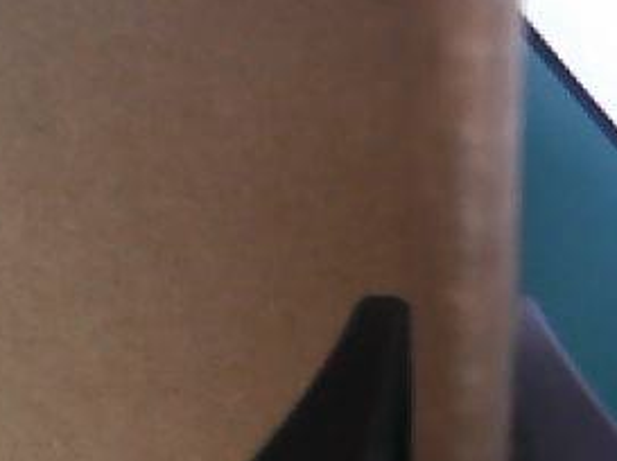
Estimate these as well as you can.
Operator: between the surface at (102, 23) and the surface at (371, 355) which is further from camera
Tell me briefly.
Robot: The surface at (102, 23) is further.
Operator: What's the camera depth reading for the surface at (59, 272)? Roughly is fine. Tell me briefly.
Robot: Roughly 19 cm from the viewpoint.
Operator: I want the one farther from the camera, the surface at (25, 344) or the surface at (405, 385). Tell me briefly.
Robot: Farther: the surface at (25, 344)
